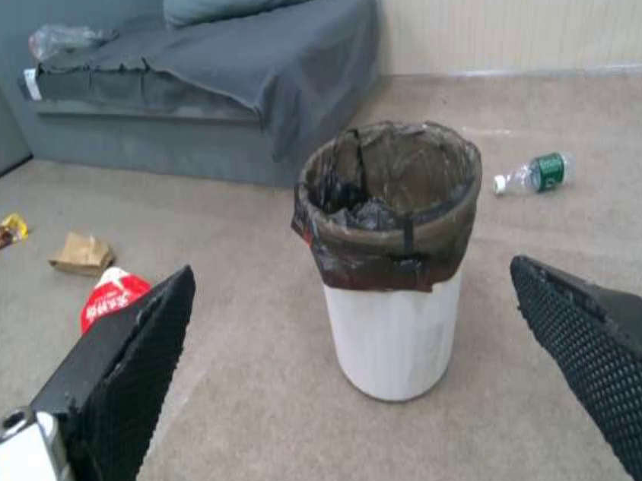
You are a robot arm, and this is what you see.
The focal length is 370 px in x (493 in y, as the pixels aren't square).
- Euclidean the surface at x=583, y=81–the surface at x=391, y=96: 0.7 m
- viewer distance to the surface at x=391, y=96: 1.6 m
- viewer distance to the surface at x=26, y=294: 1.0 m
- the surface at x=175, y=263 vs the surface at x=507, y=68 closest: the surface at x=175, y=263
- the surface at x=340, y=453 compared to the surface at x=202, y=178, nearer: the surface at x=340, y=453
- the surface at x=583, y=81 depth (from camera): 1.3 m
